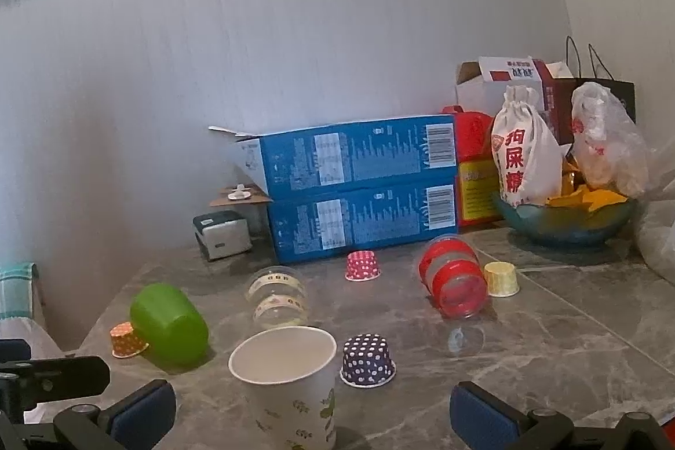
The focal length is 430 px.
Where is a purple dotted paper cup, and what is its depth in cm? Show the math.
Position in the image: (368, 365)
Endpoints: (367, 333), (367, 388)
Span in the image = 388 - 333 = 55 px
Actual span ~ 4.8 cm
Depth = focal length * actual span / span in the image = 430 * 4.8 / 55 = 37.5 cm
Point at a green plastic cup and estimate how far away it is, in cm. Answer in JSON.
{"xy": [168, 323], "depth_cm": 41.7}
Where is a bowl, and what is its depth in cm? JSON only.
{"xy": [548, 226], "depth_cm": 53.3}
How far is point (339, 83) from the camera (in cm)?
84.2
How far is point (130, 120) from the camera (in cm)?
79.7
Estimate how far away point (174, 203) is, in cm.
87.3
